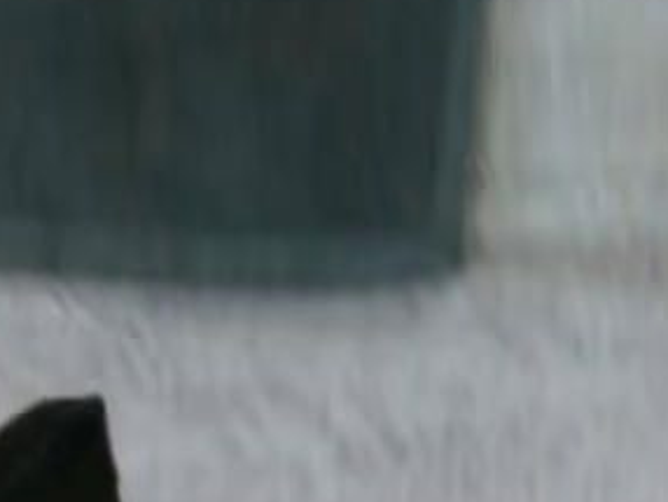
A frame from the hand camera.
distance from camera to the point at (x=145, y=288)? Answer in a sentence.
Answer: As far as I can tell, the point at (x=145, y=288) is 346 millimeters from the camera.
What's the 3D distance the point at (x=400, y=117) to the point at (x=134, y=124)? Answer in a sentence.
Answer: A string stretched from the point at (x=400, y=117) to the point at (x=134, y=124) would measure 66 millimeters.
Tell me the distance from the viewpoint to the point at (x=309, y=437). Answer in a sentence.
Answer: Looking through the camera, the point at (x=309, y=437) is about 332 millimeters away.
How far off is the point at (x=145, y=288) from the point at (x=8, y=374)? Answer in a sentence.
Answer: The distance of the point at (x=8, y=374) from the point at (x=145, y=288) is about 41 millimeters.
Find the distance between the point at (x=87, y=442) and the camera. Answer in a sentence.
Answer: From where the picture was taken, the point at (x=87, y=442) is about 104 millimeters away.
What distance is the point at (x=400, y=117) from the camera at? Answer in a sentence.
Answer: The z-distance from the camera to the point at (x=400, y=117) is 323 millimeters.
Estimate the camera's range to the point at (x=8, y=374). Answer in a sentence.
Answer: The point at (x=8, y=374) is at a depth of 359 millimeters.
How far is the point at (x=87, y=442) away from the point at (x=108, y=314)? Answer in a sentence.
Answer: The point at (x=108, y=314) lies at a distance from the point at (x=87, y=442) of about 248 millimeters.
